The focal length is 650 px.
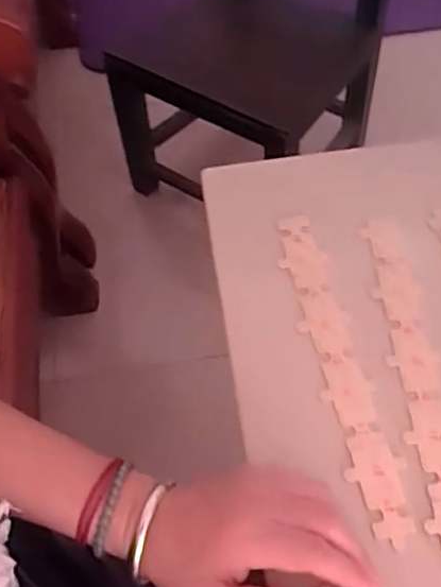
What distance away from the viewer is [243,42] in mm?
1268

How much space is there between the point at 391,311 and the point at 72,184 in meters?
1.144

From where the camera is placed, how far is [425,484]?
1.265 ft

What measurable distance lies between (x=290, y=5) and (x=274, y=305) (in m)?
0.772

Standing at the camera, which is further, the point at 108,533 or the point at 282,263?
the point at 282,263

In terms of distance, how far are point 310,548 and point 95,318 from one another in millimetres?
927

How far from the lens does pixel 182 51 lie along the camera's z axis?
4.737ft

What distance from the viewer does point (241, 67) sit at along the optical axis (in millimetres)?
1342

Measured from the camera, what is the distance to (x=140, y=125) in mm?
1095

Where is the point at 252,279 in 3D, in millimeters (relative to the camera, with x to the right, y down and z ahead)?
(24, -10, 476)

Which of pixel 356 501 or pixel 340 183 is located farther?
pixel 340 183

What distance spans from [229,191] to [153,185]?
0.671 metres

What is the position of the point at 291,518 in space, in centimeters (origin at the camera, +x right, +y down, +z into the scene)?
(3.8, 12.0, 34.1)

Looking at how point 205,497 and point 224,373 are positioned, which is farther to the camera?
point 224,373

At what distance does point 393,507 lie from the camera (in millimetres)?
381

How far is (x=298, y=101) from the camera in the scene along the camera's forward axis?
1303mm

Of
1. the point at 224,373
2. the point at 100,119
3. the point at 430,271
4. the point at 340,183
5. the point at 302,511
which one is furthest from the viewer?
the point at 100,119

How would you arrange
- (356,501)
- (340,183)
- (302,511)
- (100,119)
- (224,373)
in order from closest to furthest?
(302,511) → (356,501) → (340,183) → (224,373) → (100,119)

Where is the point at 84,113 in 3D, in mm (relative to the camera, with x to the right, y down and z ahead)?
(-283, -379, 1400)

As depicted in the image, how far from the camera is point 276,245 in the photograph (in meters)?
0.495

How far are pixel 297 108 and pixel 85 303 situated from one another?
588 millimetres

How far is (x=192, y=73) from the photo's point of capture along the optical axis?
146.0 cm

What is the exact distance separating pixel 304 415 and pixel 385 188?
20.9cm
